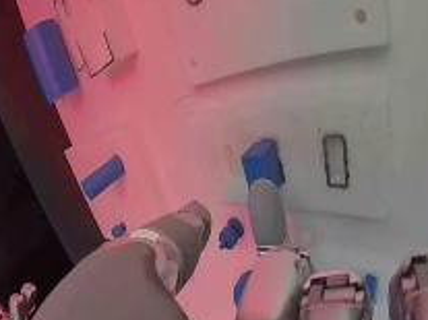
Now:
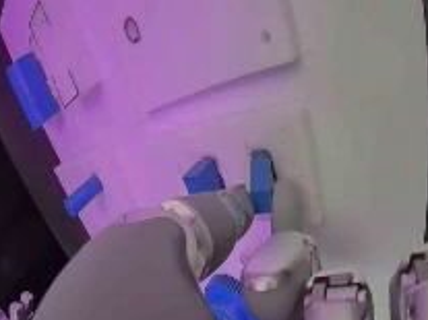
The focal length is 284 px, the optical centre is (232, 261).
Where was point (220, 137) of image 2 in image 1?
[285, 118]
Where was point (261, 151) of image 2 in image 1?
[335, 136]
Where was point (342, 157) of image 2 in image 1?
[417, 151]
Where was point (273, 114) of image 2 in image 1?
[354, 98]
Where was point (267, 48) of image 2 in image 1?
[361, 27]
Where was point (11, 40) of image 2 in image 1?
[28, 7]
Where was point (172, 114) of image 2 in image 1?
[226, 90]
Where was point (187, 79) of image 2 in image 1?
[256, 50]
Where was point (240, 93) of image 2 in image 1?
[316, 73]
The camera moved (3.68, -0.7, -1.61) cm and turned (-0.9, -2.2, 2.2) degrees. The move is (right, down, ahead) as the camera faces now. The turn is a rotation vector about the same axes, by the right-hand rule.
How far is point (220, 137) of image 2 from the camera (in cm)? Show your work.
Same point in image 1: (285, 118)
Lens distortion: too large to triangulate
Estimated depth ~ 15.0 cm
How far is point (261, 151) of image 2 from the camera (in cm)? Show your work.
Same point in image 1: (335, 136)
Lens distortion: too large to triangulate
Estimated depth ~ 14.0 cm
